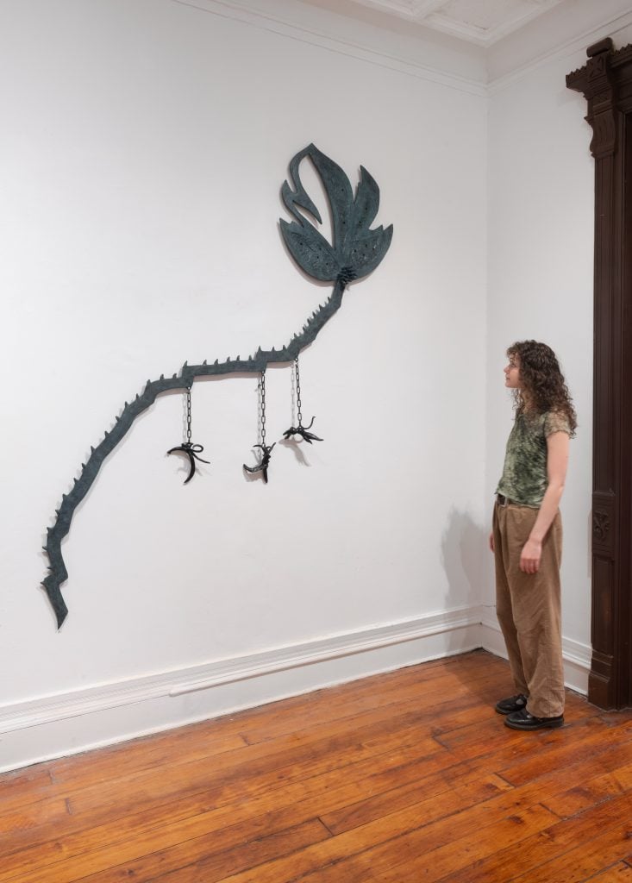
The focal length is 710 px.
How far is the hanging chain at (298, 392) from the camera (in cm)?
287.5
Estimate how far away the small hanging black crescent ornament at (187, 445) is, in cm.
264.1
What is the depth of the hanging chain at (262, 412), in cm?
279.1
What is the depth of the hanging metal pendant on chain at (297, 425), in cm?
286.9
